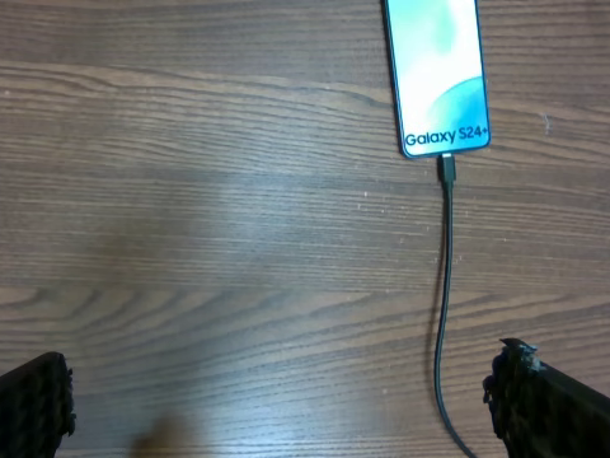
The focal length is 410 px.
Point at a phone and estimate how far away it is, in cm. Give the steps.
Location: (436, 76)
Opposite edges: (393, 79), (482, 69)
Size in pixels = √((482 - 393)² + (79 - 69)²) = 90 px
True size ≈ 7.4 cm
Distance = focal length × true size / size in pixels = 410 × 7.4 / 90 = 33.7 cm
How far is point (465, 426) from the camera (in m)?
0.35
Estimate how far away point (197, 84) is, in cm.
30.8
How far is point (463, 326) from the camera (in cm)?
34.7
